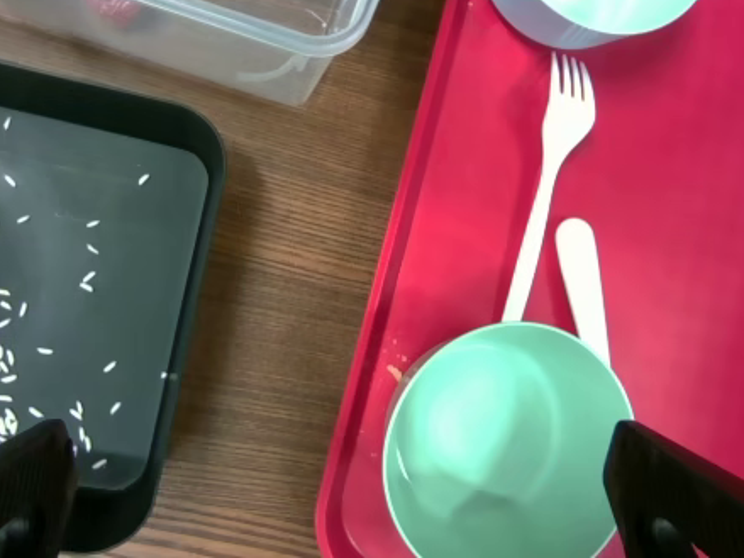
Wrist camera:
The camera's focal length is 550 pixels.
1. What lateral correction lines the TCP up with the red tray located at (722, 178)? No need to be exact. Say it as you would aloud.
Two hundred twenty-three millimetres right.
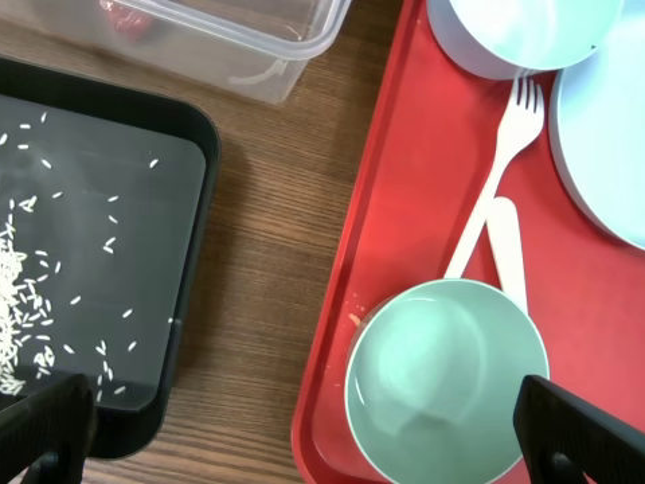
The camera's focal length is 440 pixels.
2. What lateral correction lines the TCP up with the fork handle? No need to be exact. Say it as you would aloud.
One hundred thirteen millimetres right.
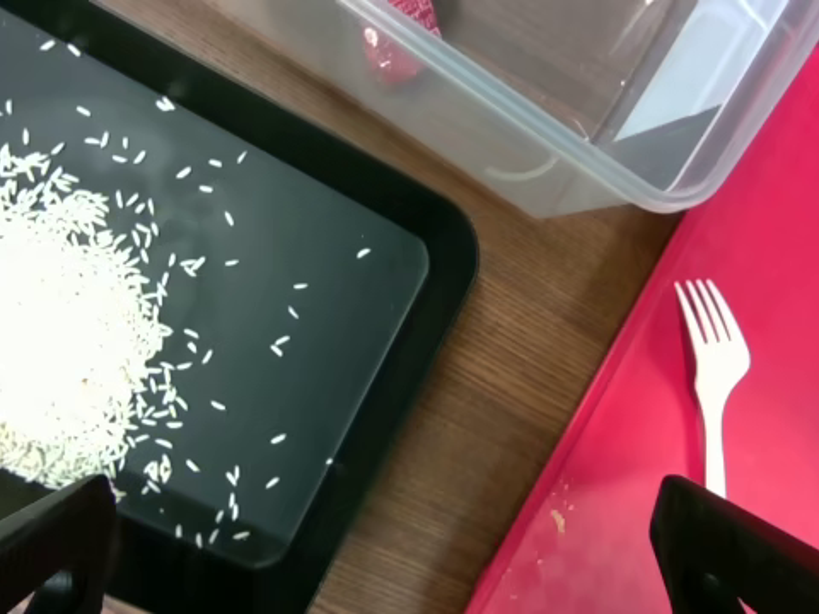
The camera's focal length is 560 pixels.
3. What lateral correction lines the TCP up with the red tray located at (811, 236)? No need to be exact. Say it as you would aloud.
Two hundred eighteen millimetres right.
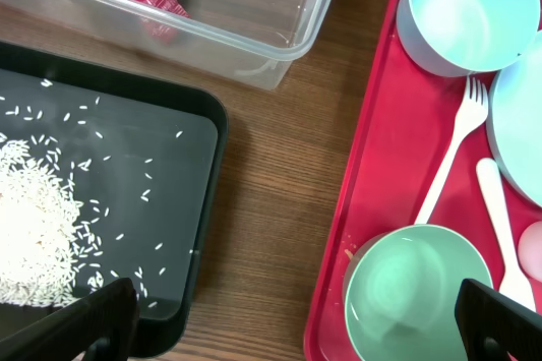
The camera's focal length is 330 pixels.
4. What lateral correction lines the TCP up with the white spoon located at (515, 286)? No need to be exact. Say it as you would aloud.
One hundred ninety-nine millimetres right.
